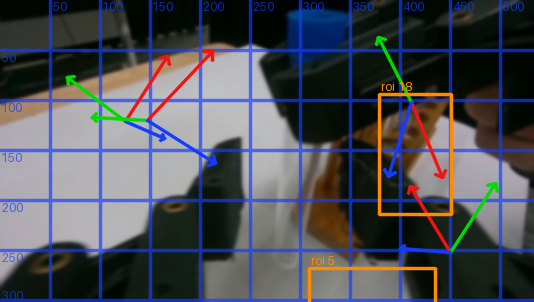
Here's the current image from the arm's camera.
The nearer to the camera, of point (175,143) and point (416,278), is point (416,278).
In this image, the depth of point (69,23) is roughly 1.413 m.
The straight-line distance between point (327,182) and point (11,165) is 0.312 m.
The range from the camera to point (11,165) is 0.271 m.
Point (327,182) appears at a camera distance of 0.256 m.
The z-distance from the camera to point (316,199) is 0.251 m.
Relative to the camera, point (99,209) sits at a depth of 0.240 m.
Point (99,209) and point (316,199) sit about 0.194 m from each other.
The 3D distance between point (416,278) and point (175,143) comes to 0.292 m.
